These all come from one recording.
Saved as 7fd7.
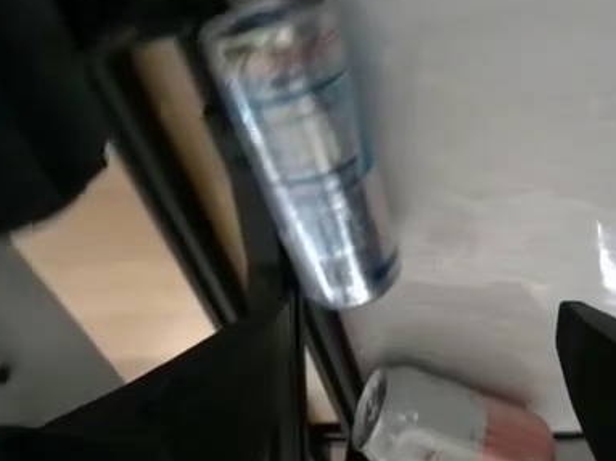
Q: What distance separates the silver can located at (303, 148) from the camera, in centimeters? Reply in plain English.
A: The silver can located at (303, 148) sits 19.7 centimetres from the camera.
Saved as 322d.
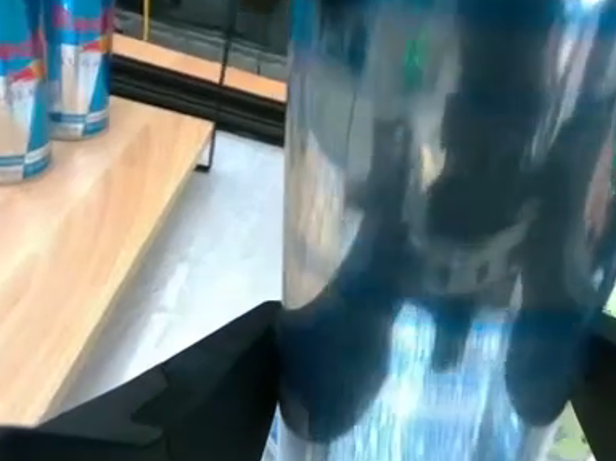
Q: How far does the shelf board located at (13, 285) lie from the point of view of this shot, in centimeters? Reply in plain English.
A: Along the camera's viewing axis, the shelf board located at (13, 285) is 25.2 centimetres out.
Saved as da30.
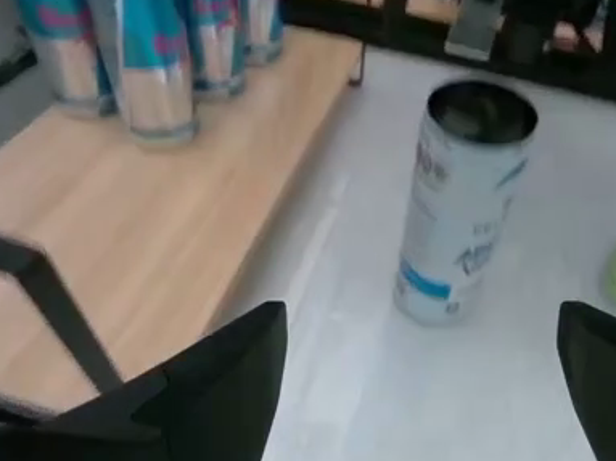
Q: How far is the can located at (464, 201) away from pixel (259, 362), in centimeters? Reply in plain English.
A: distance from the can located at (464, 201) to pixel (259, 362) is roughly 18.5 centimetres
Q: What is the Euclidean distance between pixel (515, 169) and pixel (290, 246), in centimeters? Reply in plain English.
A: Pixel (515, 169) and pixel (290, 246) sit about 18.7 centimetres from each other.
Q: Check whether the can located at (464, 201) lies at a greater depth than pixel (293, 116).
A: Nope
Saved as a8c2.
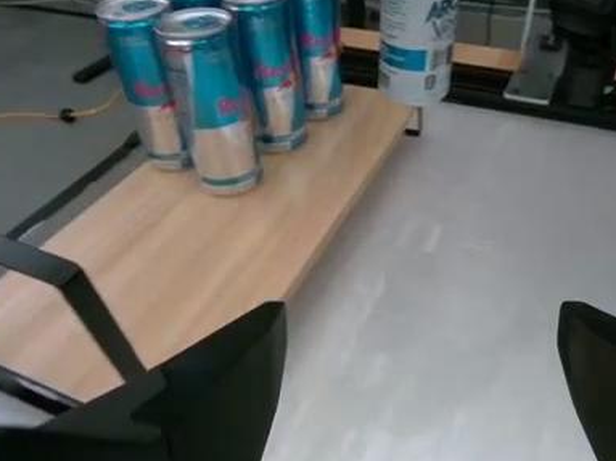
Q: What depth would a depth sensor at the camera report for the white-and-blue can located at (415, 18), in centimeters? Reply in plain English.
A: The distance from the camera to the white-and-blue can located at (415, 18) comes out to 35.8 centimetres.
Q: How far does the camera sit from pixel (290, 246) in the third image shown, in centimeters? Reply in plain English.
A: Relative to the camera, pixel (290, 246) in the third image shown sits at a depth of 38.3 centimetres.
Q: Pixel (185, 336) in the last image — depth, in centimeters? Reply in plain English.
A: Relative to the camera, pixel (185, 336) in the last image sits at a depth of 32.4 centimetres.
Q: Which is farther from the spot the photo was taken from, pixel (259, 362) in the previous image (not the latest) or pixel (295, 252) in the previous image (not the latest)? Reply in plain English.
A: Comparing pixel (295, 252) in the previous image (not the latest) and pixel (259, 362) in the previous image (not the latest), the more distant object is pixel (295, 252) in the previous image (not the latest).
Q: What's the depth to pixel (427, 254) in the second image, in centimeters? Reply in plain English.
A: Measured from the camera, pixel (427, 254) in the second image is 6.6 centimetres away.
